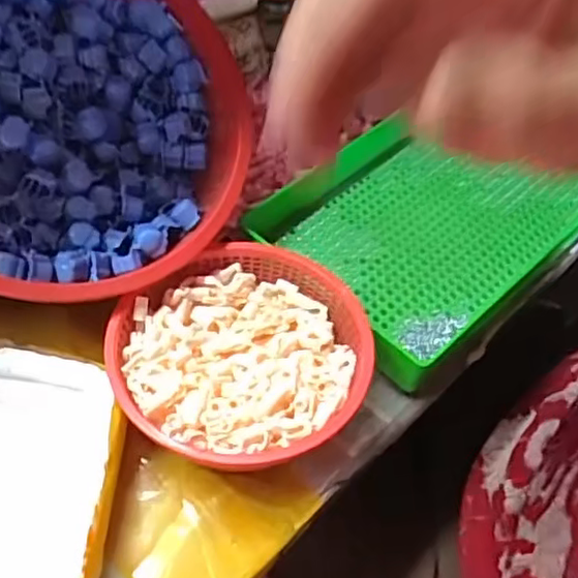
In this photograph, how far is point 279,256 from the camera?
390 mm

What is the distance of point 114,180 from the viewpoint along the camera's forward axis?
0.401 meters

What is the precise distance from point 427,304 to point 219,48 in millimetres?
210

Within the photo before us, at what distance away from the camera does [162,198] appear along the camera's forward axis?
15.84 inches

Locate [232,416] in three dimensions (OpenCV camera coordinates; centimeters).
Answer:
(-2.8, 6.3, 32.5)

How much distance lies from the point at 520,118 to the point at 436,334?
229 mm

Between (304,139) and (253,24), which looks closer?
(304,139)

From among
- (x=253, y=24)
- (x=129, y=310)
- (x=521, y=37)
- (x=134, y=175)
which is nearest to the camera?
(x=521, y=37)

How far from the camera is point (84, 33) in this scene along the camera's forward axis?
388mm

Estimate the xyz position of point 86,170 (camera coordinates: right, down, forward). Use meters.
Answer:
(-0.113, -0.066, 0.375)

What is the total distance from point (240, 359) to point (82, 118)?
164mm

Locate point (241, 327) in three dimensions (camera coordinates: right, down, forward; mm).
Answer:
(-27, 22, 378)

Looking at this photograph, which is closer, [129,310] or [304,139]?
[304,139]

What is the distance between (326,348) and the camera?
37.3 cm

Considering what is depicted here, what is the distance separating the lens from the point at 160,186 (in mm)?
402

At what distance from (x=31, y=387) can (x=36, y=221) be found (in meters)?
0.094

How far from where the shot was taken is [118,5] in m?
0.405

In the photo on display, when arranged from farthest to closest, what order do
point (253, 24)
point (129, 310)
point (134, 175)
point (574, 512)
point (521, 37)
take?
1. point (253, 24)
2. point (134, 175)
3. point (129, 310)
4. point (574, 512)
5. point (521, 37)

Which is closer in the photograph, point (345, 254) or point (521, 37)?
point (521, 37)

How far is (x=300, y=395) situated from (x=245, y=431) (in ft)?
0.117

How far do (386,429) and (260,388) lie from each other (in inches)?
3.23

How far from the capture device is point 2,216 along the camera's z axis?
354 millimetres

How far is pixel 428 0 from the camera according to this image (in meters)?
0.175
